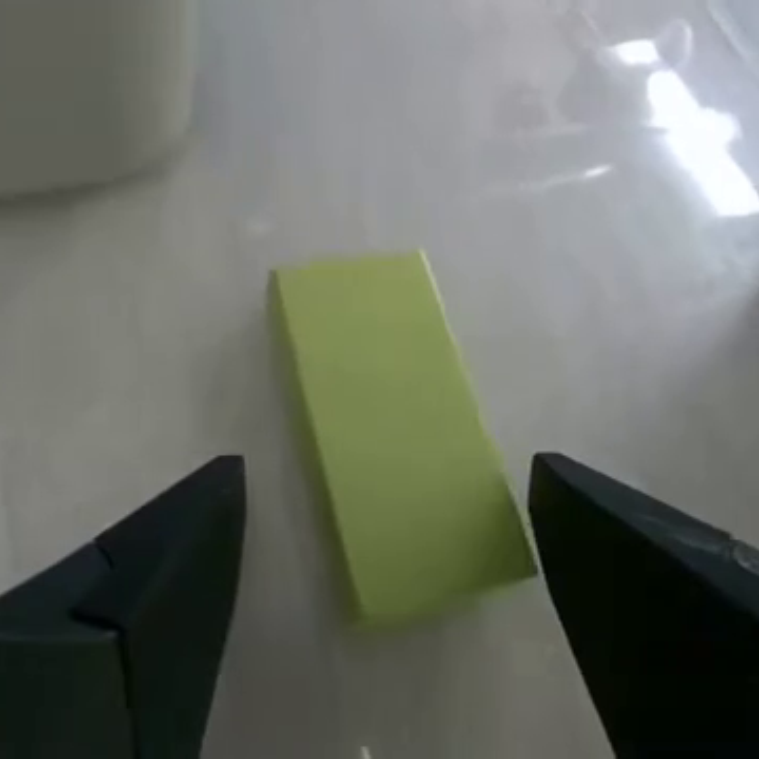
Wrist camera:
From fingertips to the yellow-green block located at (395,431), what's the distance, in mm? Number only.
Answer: 9
